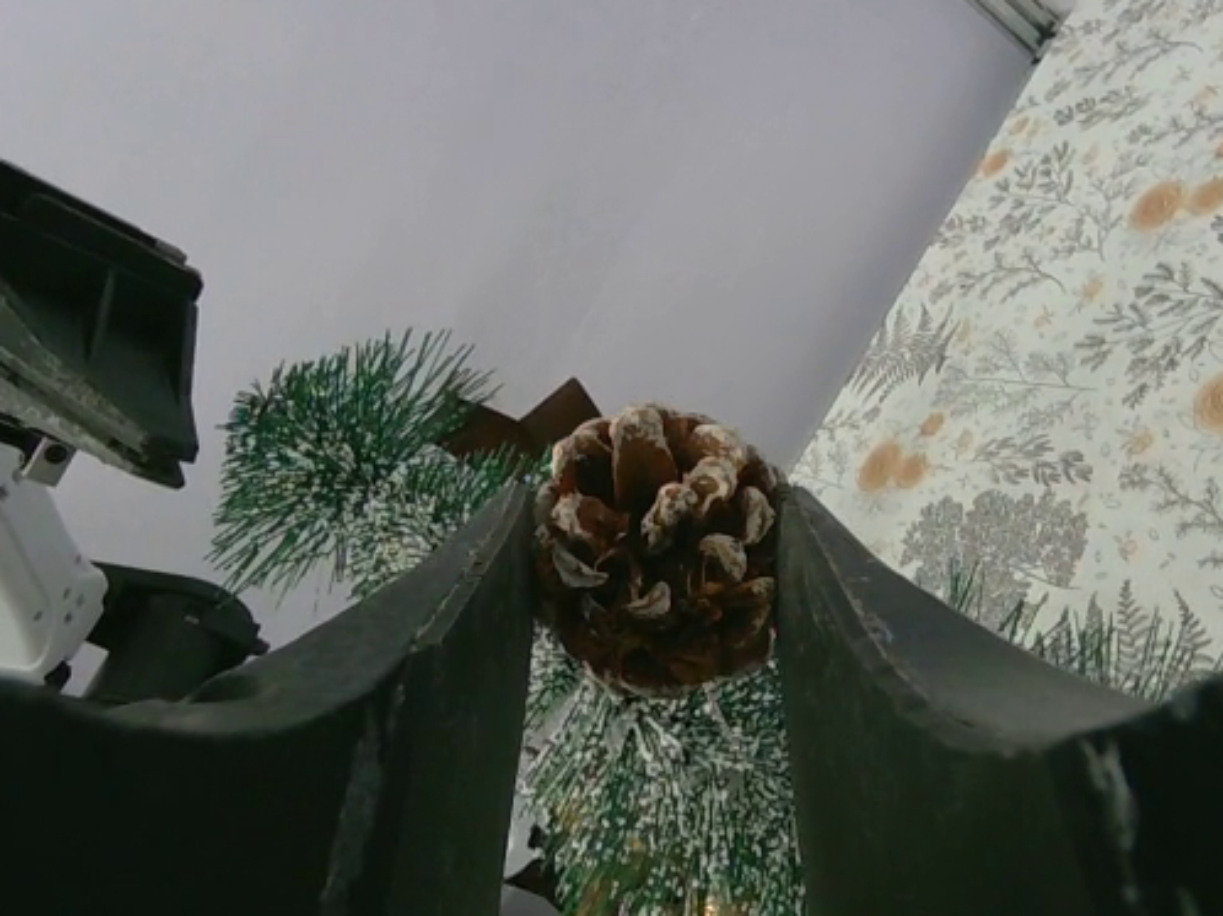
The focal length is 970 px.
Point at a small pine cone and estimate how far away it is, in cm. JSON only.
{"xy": [659, 504], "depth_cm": 13.2}
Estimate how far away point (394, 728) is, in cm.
6.8
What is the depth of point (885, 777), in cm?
6.9
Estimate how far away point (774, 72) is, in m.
0.884
